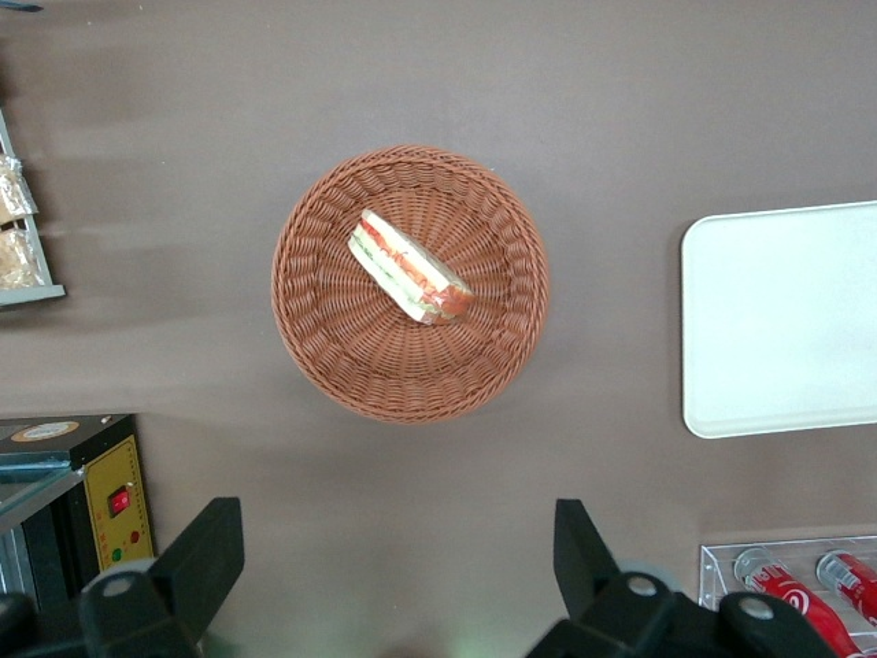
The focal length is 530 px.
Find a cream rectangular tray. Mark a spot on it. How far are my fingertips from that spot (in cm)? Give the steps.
Where the fingertips would meet: pixel (402, 506), depth ≈ 16.3 cm
Cream rectangular tray: pixel (781, 322), depth ≈ 62.6 cm
Ahead = object depth − fingertip depth = 62.6 − 16.3 = 46.3 cm
Right of the fingertips ≈ 41.5 cm
Down from the fingertips ≈ -6.8 cm
Distance = √(ahead² + right² + down²) = √(46.3² + 41.5² + (-6.8)²) = 62.5 cm
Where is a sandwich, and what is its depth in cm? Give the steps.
Location: (409, 267)
Edges: (384, 290), (424, 250)
Span in the image = √((424 − 384)² + (290 − 250)²) = 57 px
True span ≈ 5.5 cm
Depth = focal length × true span / span in the image = 530 × 5.5 / 57 = 51.1 cm
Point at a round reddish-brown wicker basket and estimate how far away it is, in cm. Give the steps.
Location: (329, 343)
Edges: (410, 145), (410, 422)
Span in the image = 422 − 145 = 277 px
True span ≈ 29.2 cm
Depth = focal length × true span / span in the image = 530 × 29.2 / 277 = 55.9 cm
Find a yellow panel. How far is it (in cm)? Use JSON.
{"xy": [110, 494], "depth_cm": 58.7}
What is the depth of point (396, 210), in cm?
58.9
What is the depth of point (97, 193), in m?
0.596
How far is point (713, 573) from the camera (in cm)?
68.5
